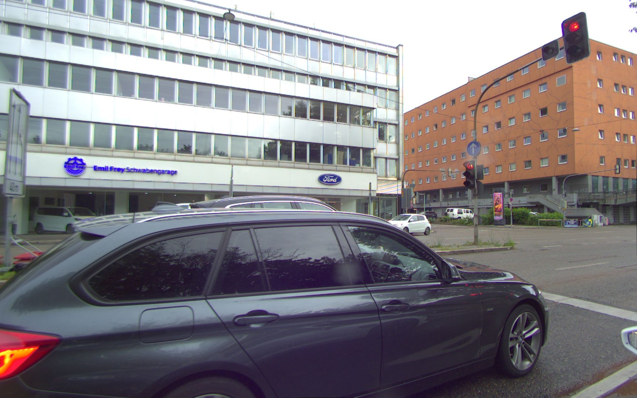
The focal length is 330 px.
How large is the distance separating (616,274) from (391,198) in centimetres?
2692

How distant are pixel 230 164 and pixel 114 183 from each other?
783 centimetres

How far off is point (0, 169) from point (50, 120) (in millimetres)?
21628

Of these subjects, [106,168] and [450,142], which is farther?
[450,142]

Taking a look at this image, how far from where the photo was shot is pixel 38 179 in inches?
789

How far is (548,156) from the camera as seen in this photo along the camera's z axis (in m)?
52.1

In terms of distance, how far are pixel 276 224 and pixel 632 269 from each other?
1019 centimetres

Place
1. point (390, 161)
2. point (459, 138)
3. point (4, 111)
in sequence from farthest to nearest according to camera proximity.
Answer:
1. point (459, 138)
2. point (390, 161)
3. point (4, 111)

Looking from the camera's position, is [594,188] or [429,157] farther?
[429,157]

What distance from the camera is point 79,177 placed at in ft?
68.3

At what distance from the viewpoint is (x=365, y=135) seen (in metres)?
28.7

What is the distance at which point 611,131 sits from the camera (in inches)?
2085

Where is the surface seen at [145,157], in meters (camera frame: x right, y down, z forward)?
(-11.91, -2.87, 22.17)

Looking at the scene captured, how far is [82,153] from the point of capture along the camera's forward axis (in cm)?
2088

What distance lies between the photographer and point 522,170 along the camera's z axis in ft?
184

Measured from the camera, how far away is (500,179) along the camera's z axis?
204ft

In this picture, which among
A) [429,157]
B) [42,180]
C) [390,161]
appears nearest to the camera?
[42,180]

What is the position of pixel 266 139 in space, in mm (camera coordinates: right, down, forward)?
(-4756, -5146, 28387)

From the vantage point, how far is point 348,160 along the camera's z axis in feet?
93.6

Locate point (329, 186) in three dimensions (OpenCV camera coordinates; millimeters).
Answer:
(718, -1204, 27342)

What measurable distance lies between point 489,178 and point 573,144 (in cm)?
1480

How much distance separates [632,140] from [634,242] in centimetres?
5665

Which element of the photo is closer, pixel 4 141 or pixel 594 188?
pixel 4 141
